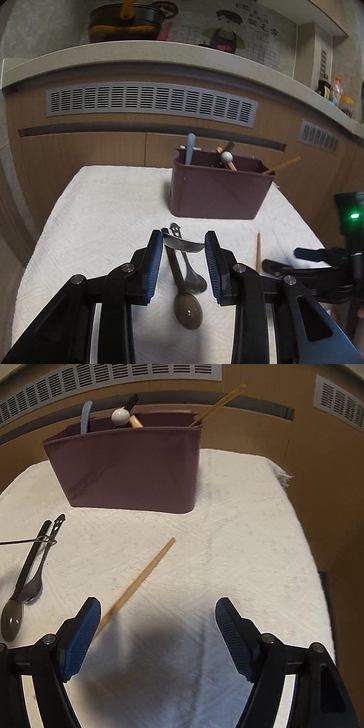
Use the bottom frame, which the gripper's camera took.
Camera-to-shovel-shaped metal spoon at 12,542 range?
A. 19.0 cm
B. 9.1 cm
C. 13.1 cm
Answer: A. 19.0 cm
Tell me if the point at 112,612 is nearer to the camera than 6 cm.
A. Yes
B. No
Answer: B. No
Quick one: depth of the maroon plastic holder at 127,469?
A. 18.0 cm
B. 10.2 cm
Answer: A. 18.0 cm
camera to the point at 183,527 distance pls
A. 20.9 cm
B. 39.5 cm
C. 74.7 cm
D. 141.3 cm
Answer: A. 20.9 cm
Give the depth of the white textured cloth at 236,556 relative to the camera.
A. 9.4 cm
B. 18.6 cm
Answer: B. 18.6 cm
